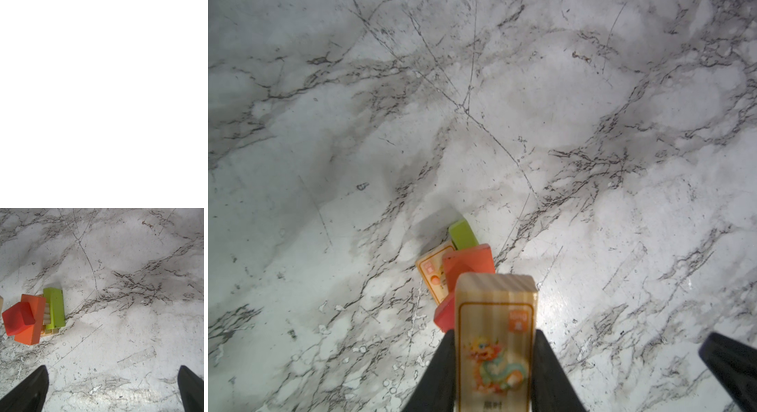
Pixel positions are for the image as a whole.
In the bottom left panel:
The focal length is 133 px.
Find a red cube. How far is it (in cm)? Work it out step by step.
Pixel: (18, 319)
Endpoints: (14, 305), (22, 331)
Size in the image = √((22 − 14)² + (331 − 305)²) = 27 px
Physical size ≈ 3.3 cm
Depth = focal length × physical size ÷ size in the image = 133 × 3.3 ÷ 27 = 16.3 cm
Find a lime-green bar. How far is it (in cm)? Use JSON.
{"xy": [53, 308], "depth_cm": 20.4}
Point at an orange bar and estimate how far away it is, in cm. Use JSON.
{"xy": [33, 322], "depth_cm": 16.8}
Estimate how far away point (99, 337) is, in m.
0.208
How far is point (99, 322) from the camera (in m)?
0.210
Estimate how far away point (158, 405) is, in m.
0.179
